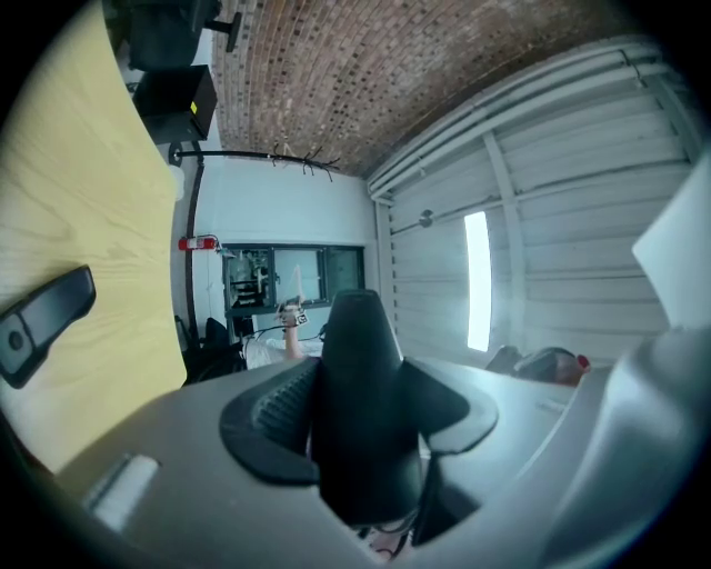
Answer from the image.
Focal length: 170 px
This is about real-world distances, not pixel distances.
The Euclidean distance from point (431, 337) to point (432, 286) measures 2.3 ft.
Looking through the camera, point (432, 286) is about 6.9 ft away.
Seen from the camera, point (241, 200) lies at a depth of 5.9 ft.
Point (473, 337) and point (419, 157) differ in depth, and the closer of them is point (473, 337).
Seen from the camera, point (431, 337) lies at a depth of 6.9 ft.
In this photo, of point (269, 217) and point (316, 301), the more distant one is point (316, 301).
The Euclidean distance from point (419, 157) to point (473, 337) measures 6.6 ft.
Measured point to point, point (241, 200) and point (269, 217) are 1.4 ft apart.
